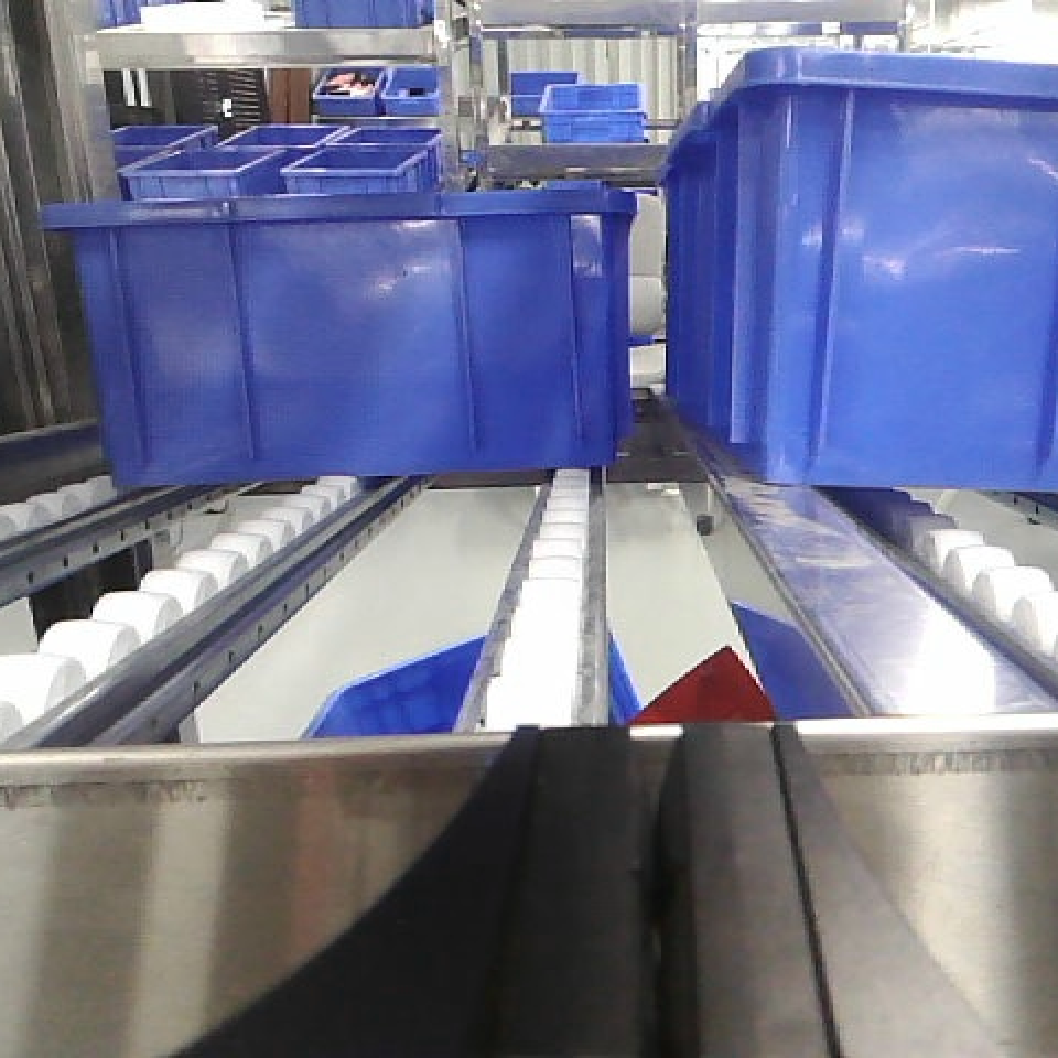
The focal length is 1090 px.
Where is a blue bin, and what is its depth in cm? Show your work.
Position in the image: (981, 274)
Opposite edges: (1010, 487), (1022, 64)
Size in pixels = √((1022 - 1010)² + (487 - 64)²) = 423 px
Real size ≈ 17.4 cm
Distance = focal length · real size / size in pixels = 1090 · 17.4 / 423 = 44.8 cm
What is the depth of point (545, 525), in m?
0.53
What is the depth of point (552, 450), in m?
0.69
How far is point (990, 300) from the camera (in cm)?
46.2
